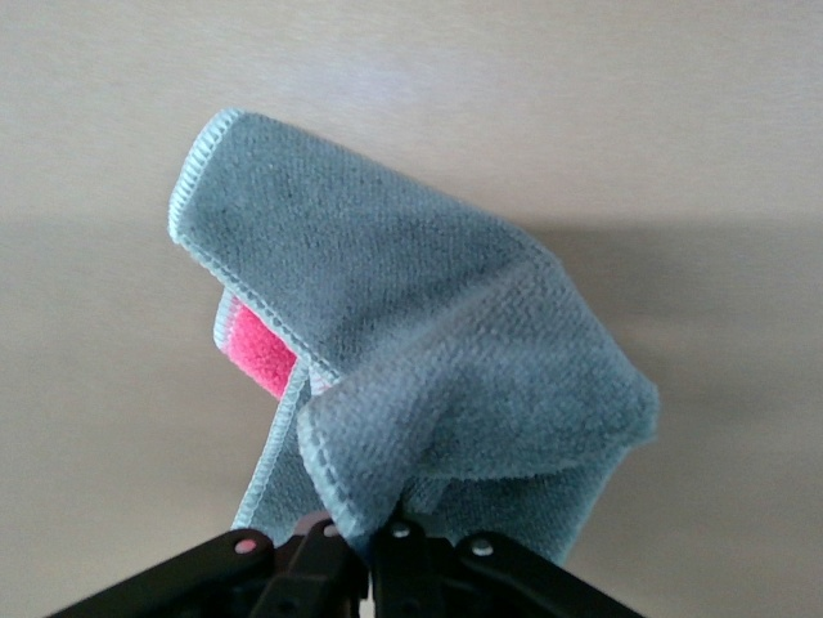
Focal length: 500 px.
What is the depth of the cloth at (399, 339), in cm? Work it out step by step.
Actual size ≈ 8.9 cm
Opposite edges: (324, 508), (461, 204)
Size in pixels = √((461 - 324)² + (508 - 204)²) = 333 px
Depth = focal length · actual size / size in pixels = 500 · 8.9 / 333 = 13.4 cm
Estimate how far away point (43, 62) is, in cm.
14.9
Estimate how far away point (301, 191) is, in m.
0.143
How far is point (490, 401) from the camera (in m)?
0.127
